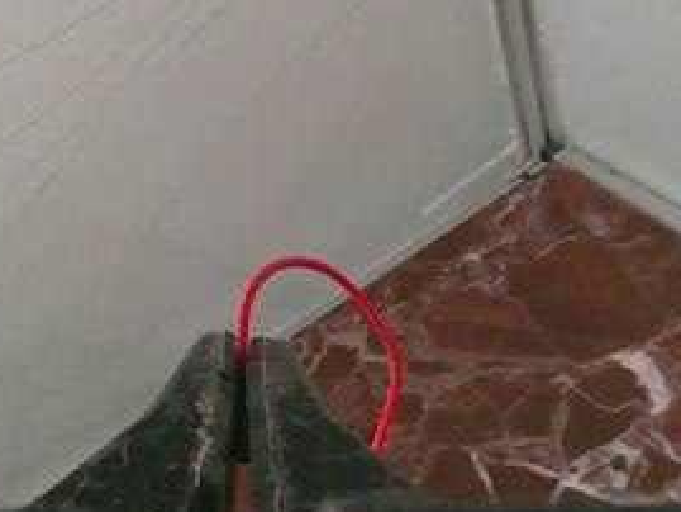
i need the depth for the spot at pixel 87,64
70.4 cm.

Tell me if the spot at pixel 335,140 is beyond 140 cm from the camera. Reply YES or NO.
NO.

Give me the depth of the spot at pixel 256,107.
80.2 cm.

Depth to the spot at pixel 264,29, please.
76.8 cm.

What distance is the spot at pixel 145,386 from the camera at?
88.9 cm.

